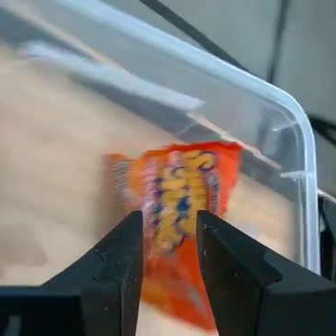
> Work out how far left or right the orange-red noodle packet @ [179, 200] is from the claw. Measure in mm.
17 mm to the right
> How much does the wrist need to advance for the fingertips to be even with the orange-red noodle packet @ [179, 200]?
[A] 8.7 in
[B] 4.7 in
[B]
